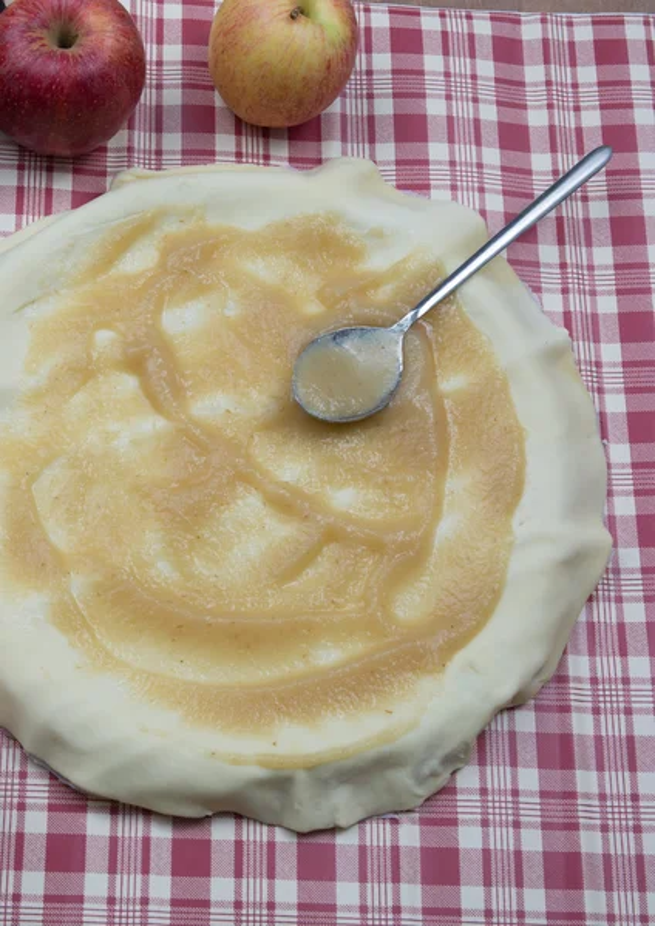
The z-distance from the camera to the metal spoon is seventy-nine centimetres.
The depth of the spot at <499, 676> is seventy-seven centimetres.
From the lens, the spoon handle is about eighty-one centimetres away.
From where the picture was taken, the spot at <203, 256> is about eighty centimetres away.
Of the two, the spot at <19, 764> and the spot at <631, 42>, the farther is the spot at <631, 42>.
